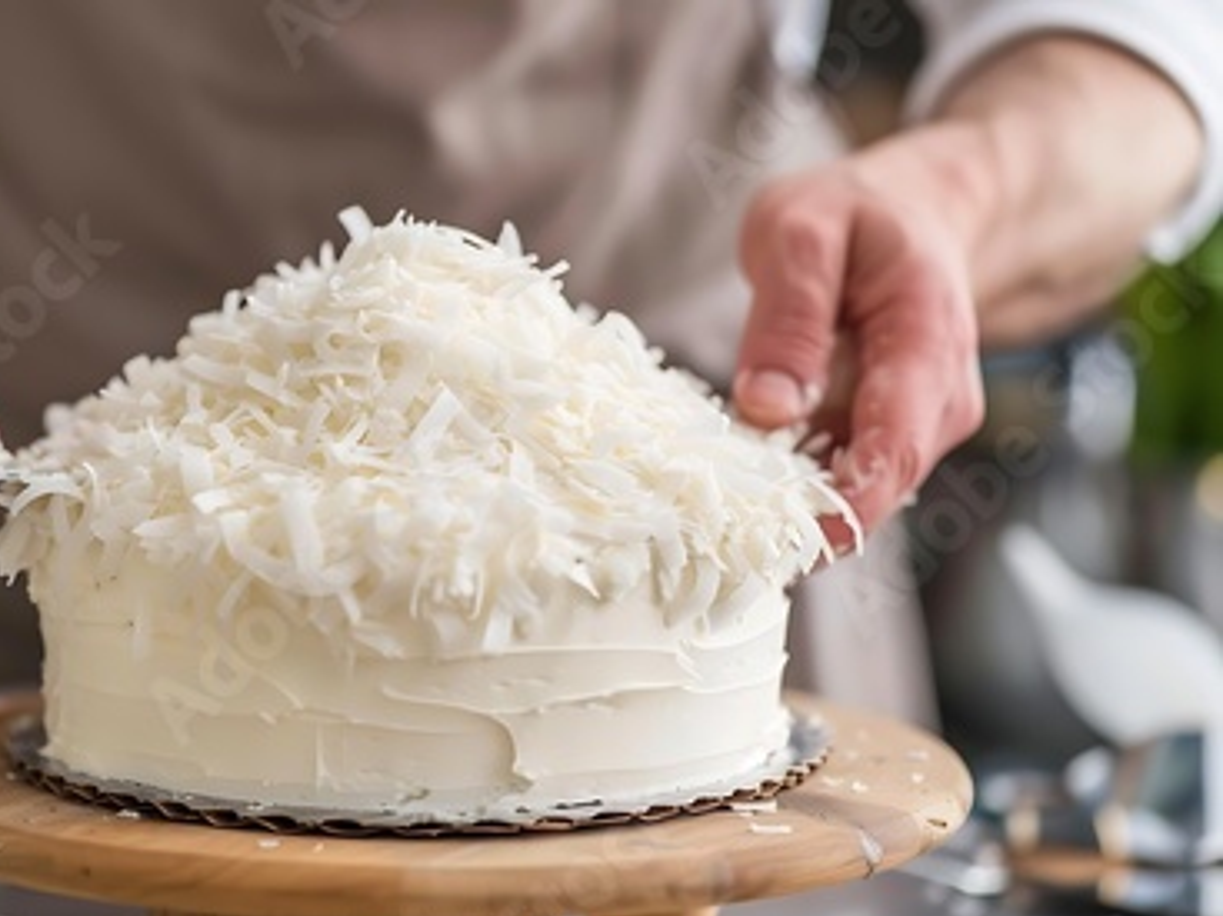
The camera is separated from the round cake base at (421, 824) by 83 cm.
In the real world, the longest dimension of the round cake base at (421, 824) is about 20 cm.
